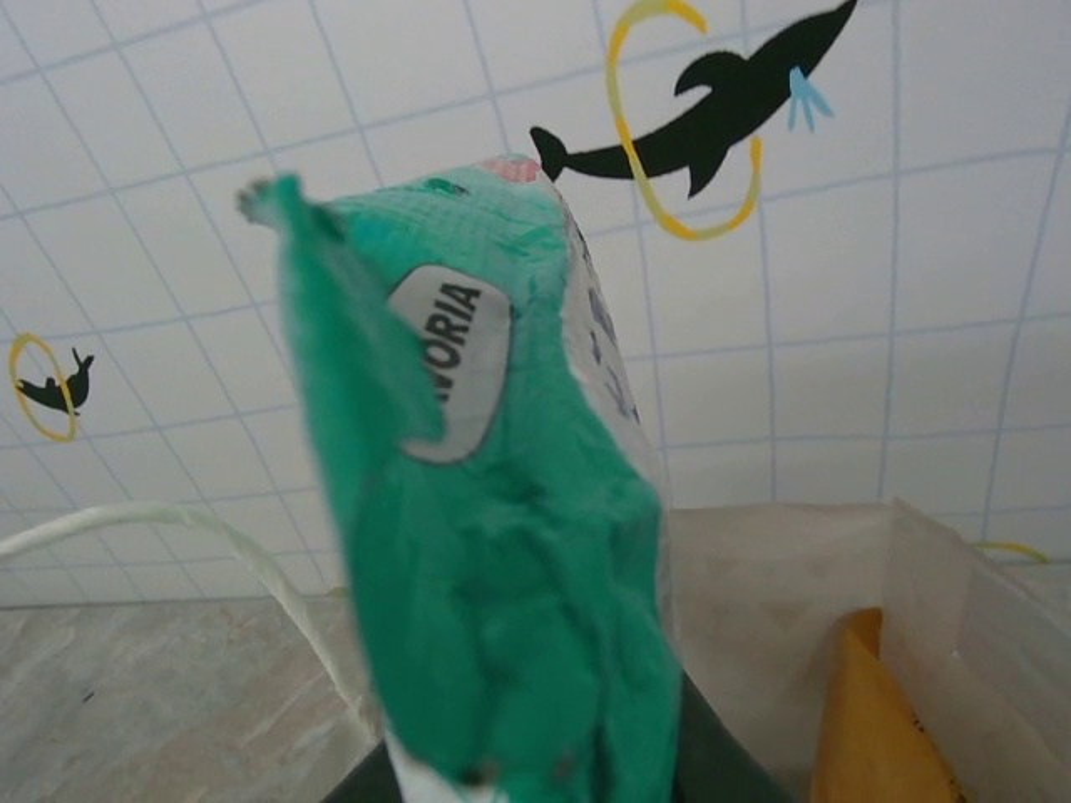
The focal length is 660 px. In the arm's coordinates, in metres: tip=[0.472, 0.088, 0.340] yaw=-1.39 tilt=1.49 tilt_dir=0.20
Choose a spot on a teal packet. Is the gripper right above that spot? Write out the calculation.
Teal packet: pixel (489, 467)
Where the gripper would land: (555, 641)
Error right in the picture: about 0.004 m
Error up in the picture: about -0.012 m (measured parallel to the ground, though from here the point appears above the landing spot)
Picture right, in the arm's axes = (cos(yaw), sin(yaw)) = (cos(-1.39), sin(-1.39)) = (0.180, -0.984)
Picture up, in the arm's axes = (-sin(yaw), cos(yaw)) = (0.984, 0.180)
Move = error right * picture right + error up * picture up = 0.004 * (0.180, -0.984) + (-0.012) * (0.984, 0.180) = (-0.011, -0.006) m
New position = tip + move = (0.472, 0.088) + (-0.011, -0.006) = (0.461, 0.082) m
Length of the move = sqrt((-0.011)^2 + (-0.006)^2) = 0.013 m
Lined up (within 0.02 m)? 0.013 < 0.02, so yes
